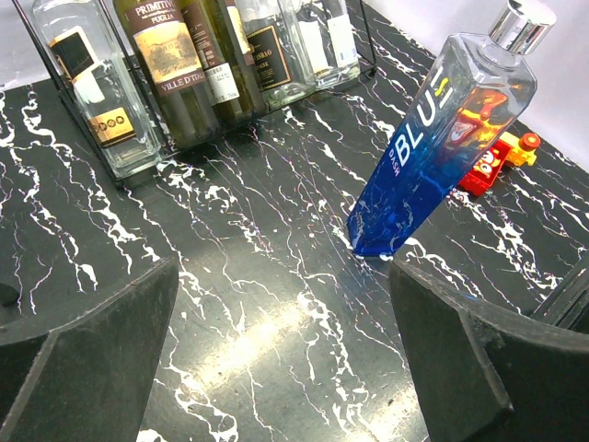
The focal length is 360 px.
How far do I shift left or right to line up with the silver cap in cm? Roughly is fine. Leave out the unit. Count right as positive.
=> 15
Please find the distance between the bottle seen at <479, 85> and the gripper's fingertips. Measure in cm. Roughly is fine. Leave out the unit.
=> 21
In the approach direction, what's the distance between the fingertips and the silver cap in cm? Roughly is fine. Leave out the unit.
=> 16
